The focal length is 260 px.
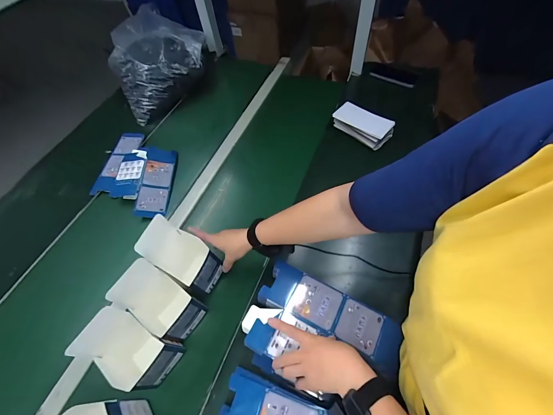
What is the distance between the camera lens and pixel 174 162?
765mm

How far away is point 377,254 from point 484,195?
36.0cm

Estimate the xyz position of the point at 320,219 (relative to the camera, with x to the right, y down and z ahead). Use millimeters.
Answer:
(68, 18, 405)

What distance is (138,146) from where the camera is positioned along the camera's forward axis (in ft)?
2.64

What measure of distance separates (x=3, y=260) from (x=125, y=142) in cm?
44.6

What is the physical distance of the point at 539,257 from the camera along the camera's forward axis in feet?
0.59

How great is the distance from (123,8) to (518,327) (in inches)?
112.15

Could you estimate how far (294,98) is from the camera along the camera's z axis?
925 mm

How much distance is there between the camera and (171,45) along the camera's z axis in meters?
0.87

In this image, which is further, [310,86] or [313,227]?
[310,86]

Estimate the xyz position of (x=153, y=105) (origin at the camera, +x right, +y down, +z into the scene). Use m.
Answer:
(-0.400, -0.330, 0.855)

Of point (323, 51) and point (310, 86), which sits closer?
point (310, 86)

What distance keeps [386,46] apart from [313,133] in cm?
57.6

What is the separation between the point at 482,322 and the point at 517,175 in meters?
0.11

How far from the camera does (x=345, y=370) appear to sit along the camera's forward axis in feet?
1.18

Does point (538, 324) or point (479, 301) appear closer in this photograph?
point (538, 324)

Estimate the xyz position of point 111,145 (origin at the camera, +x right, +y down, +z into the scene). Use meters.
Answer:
(-0.626, -0.235, 0.999)

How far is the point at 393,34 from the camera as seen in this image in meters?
1.18

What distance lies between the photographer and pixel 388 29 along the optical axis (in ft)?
3.73

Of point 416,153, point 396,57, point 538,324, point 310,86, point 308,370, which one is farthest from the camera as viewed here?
point 396,57

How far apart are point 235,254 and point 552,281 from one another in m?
0.43

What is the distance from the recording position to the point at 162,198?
71.3 centimetres

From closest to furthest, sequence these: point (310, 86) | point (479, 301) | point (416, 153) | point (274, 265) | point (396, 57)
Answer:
1. point (479, 301)
2. point (416, 153)
3. point (274, 265)
4. point (310, 86)
5. point (396, 57)
